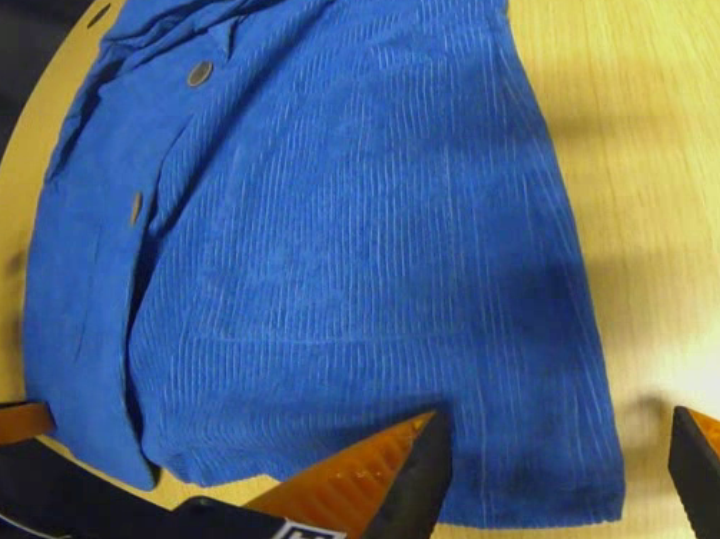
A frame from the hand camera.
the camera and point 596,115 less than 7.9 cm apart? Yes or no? No
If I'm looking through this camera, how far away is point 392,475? The depth is 11.5 cm.
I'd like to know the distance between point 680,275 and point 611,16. Around 15.0 cm, point to point.
